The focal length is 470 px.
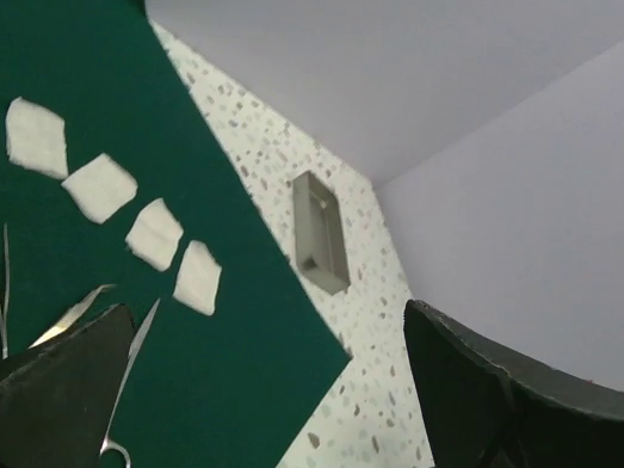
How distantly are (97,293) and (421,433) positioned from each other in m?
0.55

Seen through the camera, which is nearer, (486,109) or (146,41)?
(146,41)

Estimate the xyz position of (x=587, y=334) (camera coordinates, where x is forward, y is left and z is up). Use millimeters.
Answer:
(794, -463, -169)

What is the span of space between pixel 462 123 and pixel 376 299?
441mm

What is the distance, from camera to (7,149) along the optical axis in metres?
0.35

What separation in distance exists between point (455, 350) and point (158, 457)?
12.07 inches

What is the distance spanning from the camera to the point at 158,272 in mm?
423

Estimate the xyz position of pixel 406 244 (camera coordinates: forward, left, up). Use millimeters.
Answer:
(1044, -209, -22)

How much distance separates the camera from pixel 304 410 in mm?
502

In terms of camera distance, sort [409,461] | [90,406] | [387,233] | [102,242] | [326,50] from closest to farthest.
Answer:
[90,406]
[102,242]
[409,461]
[326,50]
[387,233]

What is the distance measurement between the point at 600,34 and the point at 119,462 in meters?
1.00

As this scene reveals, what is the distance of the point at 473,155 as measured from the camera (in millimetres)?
1015

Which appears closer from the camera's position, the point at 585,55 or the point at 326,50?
the point at 326,50

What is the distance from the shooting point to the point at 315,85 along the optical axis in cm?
81.8

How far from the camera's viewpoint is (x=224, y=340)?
1.483 feet

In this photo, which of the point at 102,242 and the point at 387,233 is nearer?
the point at 102,242

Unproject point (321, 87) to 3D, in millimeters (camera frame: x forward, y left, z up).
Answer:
(826, -17, 260)

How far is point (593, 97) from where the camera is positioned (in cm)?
89.4

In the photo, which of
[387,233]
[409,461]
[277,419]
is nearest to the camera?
[277,419]

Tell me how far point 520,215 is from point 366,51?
0.43 m

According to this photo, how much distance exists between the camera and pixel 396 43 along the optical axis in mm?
776

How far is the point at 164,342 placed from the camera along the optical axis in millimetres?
391

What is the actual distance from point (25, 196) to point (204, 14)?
1.408ft
